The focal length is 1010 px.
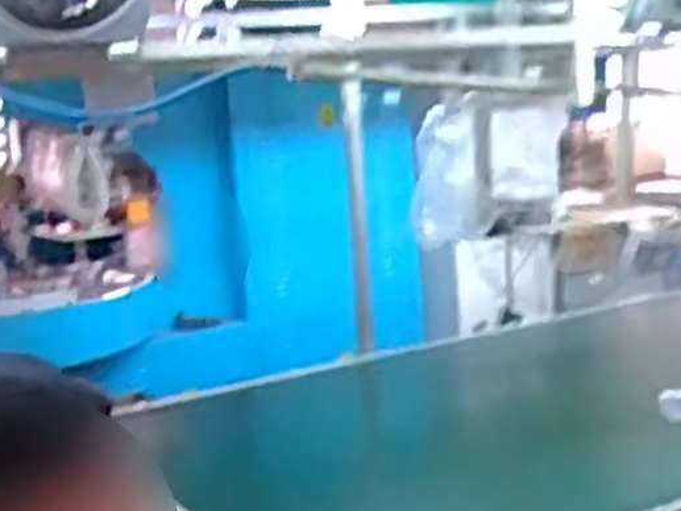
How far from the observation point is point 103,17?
1649 mm

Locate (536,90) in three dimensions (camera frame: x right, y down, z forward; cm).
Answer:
(52.9, -44.8, 277.6)

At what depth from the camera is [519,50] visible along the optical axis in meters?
2.687

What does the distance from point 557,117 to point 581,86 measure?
51.8 centimetres

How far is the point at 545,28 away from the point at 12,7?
156.1cm

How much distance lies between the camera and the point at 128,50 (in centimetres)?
169.1

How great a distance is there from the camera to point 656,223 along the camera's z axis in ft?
9.118

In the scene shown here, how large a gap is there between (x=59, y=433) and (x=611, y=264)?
2179 mm

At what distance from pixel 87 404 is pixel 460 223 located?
6.051 feet

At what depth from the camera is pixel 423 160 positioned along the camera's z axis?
277.8 cm

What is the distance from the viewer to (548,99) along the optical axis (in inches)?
110.97

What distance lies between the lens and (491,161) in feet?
9.078

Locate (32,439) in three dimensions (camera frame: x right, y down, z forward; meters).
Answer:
(-0.276, 0.164, 0.891)

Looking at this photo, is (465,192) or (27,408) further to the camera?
(465,192)

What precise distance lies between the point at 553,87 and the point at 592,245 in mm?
443

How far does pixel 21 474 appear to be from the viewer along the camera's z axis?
2.846 ft

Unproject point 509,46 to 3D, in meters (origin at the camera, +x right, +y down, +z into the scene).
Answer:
(0.441, -0.550, 2.691)

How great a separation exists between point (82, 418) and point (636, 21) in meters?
1.868

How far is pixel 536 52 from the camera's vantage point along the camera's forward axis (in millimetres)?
2719
